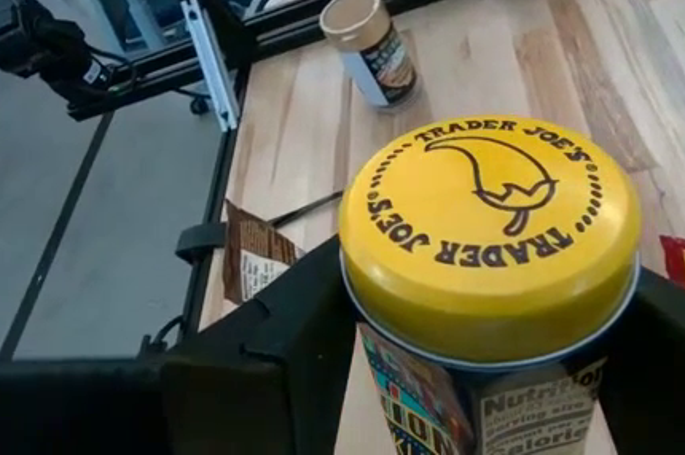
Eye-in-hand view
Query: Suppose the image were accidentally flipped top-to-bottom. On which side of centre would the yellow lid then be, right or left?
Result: right
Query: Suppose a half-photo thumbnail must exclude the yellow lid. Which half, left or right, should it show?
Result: left
